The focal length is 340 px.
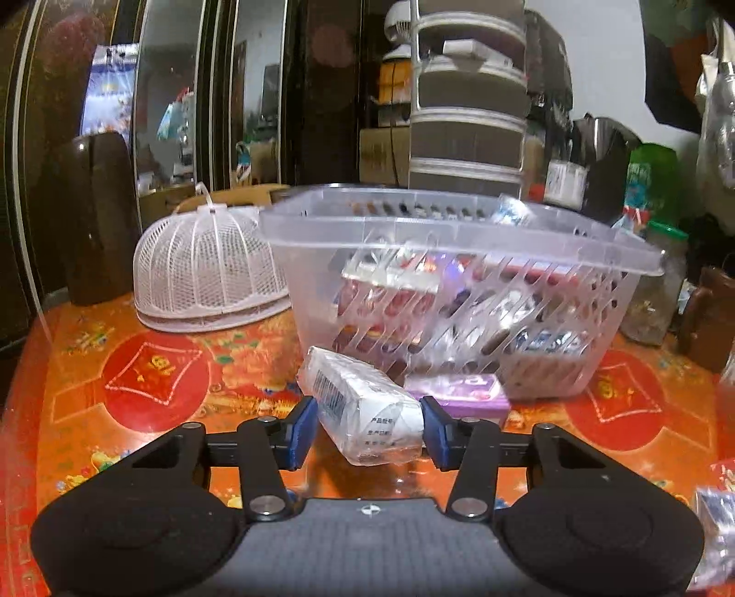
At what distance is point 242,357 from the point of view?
0.29 metres

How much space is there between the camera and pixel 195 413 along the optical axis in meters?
0.22

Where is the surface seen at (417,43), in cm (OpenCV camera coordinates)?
(9.6, -53.4, 47.7)

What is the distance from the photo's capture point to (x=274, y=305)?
0.36 m

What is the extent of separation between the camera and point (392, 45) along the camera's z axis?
3.657ft

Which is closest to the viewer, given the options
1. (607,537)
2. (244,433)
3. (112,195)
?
(607,537)

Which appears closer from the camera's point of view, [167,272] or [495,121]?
[167,272]

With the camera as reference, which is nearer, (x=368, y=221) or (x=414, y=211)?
(x=368, y=221)

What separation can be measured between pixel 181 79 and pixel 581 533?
2742 mm

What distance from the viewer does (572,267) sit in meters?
0.17

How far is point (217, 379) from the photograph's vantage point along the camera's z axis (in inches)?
10.35

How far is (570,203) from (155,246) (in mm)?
549

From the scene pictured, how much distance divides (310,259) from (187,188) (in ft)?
4.17

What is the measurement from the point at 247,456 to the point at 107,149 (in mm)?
526

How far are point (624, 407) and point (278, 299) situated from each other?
0.36 m

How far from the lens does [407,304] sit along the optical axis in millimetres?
199

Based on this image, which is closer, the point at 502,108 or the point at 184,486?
the point at 184,486

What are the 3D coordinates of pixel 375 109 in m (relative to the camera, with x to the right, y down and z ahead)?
(0.037, -0.887, 1.206)

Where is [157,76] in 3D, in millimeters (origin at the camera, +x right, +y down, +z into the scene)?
(-1554, -1854, 1656)

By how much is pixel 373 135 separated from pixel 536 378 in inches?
49.24

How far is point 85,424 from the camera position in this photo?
19.3cm

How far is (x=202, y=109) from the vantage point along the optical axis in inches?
32.40

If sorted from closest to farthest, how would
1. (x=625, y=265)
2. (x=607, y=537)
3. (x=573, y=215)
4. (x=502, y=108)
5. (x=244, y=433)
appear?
(x=607, y=537)
(x=244, y=433)
(x=625, y=265)
(x=573, y=215)
(x=502, y=108)
